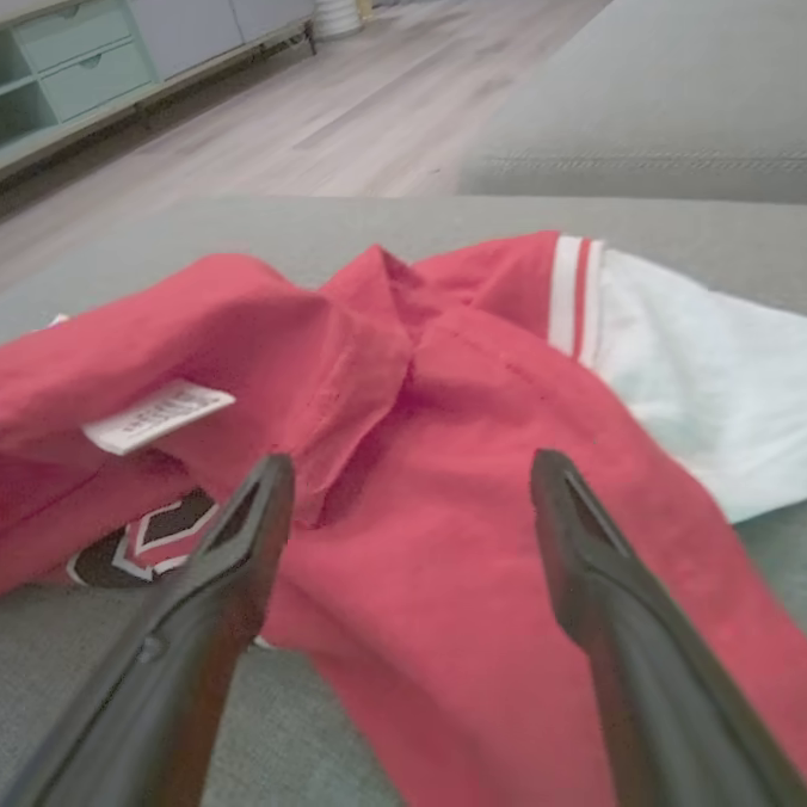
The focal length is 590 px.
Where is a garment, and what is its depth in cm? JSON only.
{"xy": [394, 384], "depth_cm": 14.2}
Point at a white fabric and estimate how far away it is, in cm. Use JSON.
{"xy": [770, 393], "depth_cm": 17.4}
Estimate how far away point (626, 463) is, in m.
0.129
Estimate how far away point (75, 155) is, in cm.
228.9
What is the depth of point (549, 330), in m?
0.189
